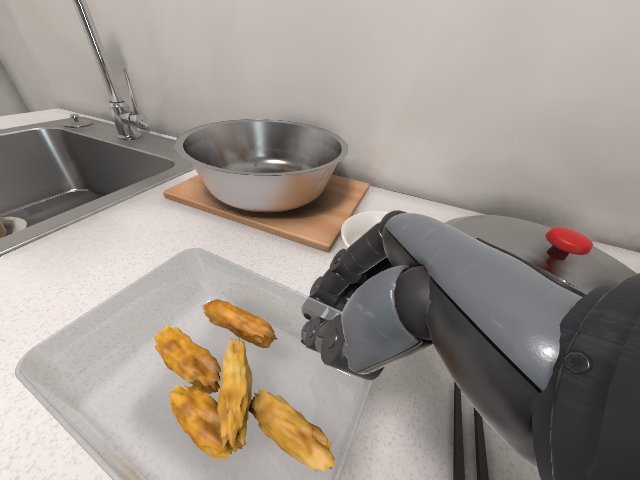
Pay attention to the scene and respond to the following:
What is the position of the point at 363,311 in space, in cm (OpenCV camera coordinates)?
(1.6, 2.6, 9.2)

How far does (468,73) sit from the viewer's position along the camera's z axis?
385mm

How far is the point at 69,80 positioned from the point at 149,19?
0.410m

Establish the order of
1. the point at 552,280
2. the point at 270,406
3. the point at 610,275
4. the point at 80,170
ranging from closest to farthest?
the point at 552,280 → the point at 270,406 → the point at 610,275 → the point at 80,170

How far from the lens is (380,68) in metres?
0.425

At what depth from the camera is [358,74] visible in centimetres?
44.2

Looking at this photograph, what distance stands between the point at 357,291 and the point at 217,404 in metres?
0.122

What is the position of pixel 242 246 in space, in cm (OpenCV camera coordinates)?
(-11.0, 0.9, 35.8)

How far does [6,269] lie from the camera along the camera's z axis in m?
0.294

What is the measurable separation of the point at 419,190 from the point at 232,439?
49.6 centimetres

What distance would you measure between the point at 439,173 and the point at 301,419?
0.468 m

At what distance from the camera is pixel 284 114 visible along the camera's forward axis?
0.534m

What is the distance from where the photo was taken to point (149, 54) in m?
0.581

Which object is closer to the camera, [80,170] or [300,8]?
[300,8]

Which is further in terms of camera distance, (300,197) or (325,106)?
(325,106)

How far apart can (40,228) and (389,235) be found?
481mm

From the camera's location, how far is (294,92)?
0.501m

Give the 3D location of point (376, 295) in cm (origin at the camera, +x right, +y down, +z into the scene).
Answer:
(2.0, 1.9, 8.9)

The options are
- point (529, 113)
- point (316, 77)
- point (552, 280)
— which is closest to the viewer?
point (552, 280)

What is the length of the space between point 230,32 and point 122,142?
37.8 centimetres

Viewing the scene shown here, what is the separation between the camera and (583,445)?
0.126 feet

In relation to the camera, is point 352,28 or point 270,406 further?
point 352,28

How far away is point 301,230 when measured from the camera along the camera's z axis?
374mm
